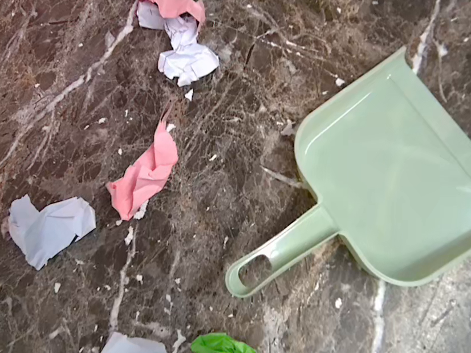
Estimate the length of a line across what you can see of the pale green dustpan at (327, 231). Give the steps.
Physical span ≈ 18.6 cm
Endpoints: (238, 296), (465, 134)
Span in the image = √((465 − 238)² + (296 − 134)²) = 279 px
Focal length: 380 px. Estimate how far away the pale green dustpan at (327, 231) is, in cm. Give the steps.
Distance from the camera = focal length × physical span ÷ span in the image = 380 × 18.6 ÷ 279 = 25.3 cm
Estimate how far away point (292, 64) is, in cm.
28.8
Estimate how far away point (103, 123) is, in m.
0.29
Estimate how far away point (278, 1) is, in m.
0.30
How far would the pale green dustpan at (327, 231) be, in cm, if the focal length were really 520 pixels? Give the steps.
Distance from the camera = focal length × physical span ÷ span in the image = 520 × 18.6 ÷ 279 = 34.7 cm
